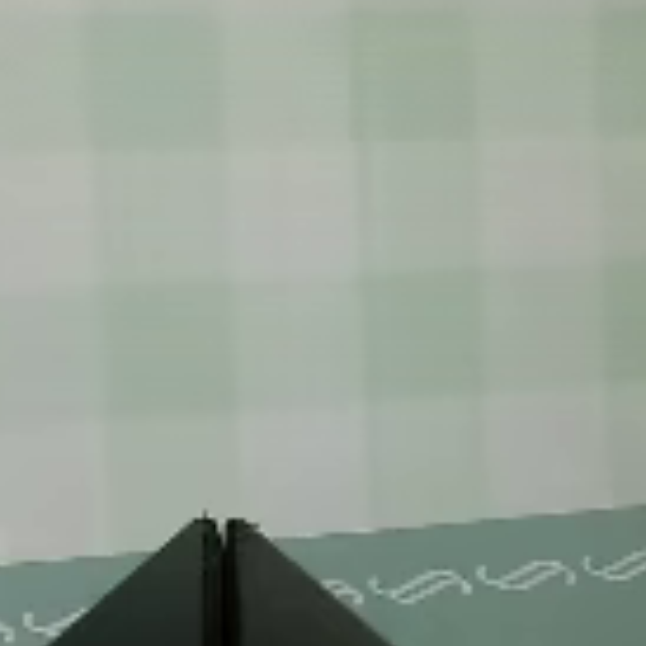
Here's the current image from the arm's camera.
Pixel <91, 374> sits 324 mm from the camera.
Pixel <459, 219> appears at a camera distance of 350 mm.
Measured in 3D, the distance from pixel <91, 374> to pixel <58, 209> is 48 mm.
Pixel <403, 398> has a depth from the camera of 346 mm.
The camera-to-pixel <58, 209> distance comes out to 322 mm.
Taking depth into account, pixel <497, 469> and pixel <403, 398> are 38 mm apart.
